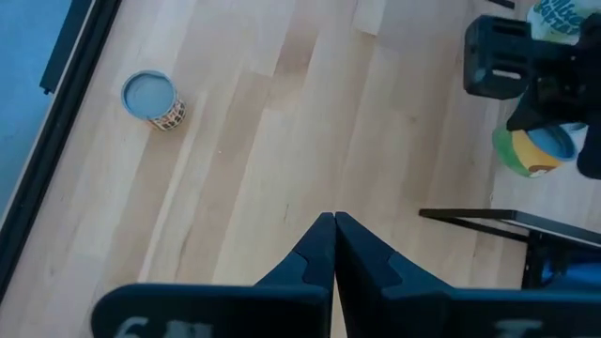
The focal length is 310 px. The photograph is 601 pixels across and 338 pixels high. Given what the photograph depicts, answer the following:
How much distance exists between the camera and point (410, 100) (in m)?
0.49

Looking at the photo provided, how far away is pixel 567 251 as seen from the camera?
451 mm

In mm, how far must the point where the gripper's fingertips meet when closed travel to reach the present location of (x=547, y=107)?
208

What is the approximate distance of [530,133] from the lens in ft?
0.92

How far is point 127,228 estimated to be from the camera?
0.41 m

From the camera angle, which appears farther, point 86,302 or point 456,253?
point 456,253

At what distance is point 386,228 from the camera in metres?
0.46

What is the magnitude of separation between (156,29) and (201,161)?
0.686 ft

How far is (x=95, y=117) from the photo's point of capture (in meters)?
0.42

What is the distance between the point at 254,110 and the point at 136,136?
0.17 m

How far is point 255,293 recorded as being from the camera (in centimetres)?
3.5

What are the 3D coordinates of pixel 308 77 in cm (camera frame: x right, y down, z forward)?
(0.8, -14.7, 47.1)

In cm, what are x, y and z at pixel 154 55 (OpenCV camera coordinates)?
(-21.8, -17.0, 44.2)

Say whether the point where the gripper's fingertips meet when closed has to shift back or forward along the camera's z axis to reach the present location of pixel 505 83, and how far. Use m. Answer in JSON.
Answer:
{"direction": "forward", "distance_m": 0.085}

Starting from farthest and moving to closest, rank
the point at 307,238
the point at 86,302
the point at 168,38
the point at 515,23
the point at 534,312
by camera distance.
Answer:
the point at 168,38
the point at 86,302
the point at 515,23
the point at 307,238
the point at 534,312

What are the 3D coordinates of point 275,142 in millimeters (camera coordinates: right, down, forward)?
(-41, -44, 452)

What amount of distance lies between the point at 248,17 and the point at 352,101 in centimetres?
20.8

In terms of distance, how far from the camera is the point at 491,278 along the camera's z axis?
0.47m

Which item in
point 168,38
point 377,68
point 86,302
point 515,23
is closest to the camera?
point 515,23

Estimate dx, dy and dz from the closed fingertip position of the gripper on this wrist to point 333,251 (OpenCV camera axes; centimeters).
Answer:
(-0.3, 0.0, -3.5)

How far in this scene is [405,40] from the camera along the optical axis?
1.651 feet

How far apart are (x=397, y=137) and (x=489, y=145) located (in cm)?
16.3

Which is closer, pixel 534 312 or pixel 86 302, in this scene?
pixel 534 312

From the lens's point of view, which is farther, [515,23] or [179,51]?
[179,51]

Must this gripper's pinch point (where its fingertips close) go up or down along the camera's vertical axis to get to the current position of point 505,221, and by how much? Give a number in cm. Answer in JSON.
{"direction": "down", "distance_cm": 3.2}

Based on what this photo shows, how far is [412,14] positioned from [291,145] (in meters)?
0.31

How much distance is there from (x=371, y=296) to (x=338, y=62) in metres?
0.47
